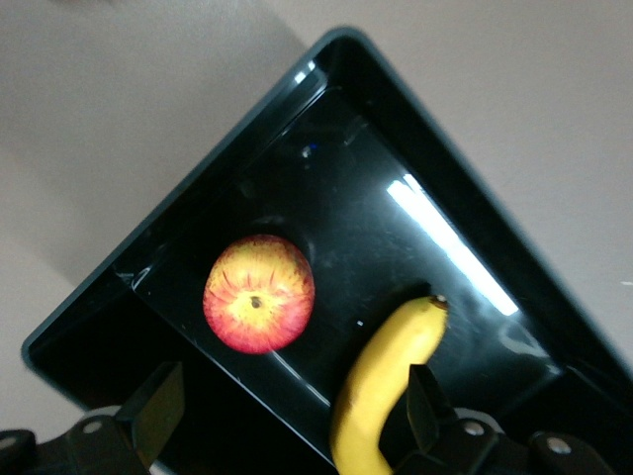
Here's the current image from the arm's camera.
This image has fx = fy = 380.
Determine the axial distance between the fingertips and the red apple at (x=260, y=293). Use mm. 59 mm
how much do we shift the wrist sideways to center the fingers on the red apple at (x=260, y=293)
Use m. 0.024 m left
